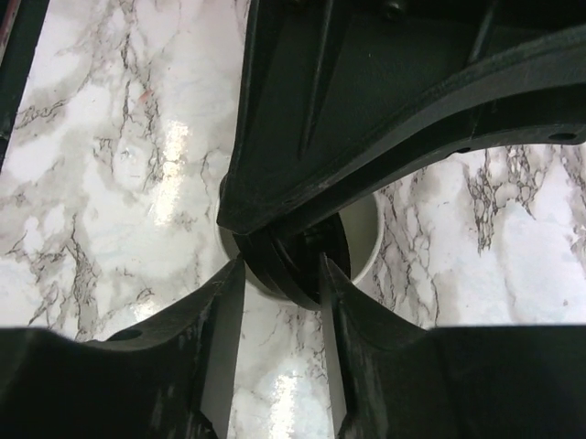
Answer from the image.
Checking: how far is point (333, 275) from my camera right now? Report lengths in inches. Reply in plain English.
4.8 in, roughly.

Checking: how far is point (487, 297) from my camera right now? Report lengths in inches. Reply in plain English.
11.2 in, roughly.

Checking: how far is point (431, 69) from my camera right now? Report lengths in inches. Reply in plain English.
3.7 in, roughly.

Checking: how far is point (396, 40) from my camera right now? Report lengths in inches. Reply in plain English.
3.9 in, roughly.

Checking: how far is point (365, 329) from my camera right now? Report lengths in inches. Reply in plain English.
3.1 in, roughly.

